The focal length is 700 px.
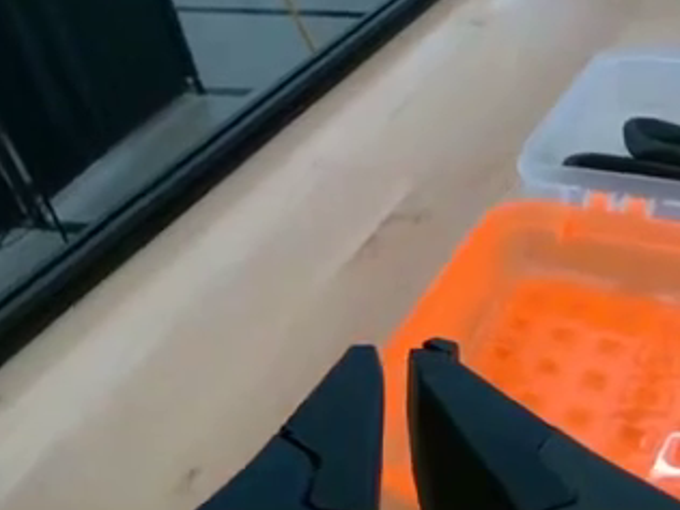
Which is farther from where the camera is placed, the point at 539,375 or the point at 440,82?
the point at 440,82

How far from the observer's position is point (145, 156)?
2092 mm

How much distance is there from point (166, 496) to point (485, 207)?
19.6cm

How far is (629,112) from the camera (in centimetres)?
34.8

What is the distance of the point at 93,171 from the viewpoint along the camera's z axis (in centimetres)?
205.9

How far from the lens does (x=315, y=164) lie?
0.41 m

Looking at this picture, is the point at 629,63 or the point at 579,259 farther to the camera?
the point at 629,63

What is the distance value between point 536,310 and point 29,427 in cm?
21.8

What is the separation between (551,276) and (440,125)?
15.8cm

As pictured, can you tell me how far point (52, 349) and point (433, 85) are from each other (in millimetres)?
280

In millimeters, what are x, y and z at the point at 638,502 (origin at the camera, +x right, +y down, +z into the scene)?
(26, 22, 61)

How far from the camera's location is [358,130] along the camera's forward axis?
1.407 ft

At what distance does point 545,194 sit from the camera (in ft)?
0.95

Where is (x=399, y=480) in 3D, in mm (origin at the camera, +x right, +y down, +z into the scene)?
(19, 75, 233)

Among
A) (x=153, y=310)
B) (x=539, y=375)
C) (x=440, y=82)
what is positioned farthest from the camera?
(x=440, y=82)

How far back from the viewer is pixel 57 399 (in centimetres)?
30.6

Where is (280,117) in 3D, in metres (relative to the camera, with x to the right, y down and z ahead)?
(-0.038, -0.089, 0.448)

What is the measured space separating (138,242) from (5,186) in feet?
5.18

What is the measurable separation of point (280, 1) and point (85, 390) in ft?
9.58

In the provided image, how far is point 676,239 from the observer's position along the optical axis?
0.836 feet

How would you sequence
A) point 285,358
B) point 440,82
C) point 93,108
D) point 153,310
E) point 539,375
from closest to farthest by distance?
point 539,375 → point 285,358 → point 153,310 → point 440,82 → point 93,108

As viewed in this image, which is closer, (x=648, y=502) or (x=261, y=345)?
(x=648, y=502)

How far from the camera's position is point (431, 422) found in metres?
0.09
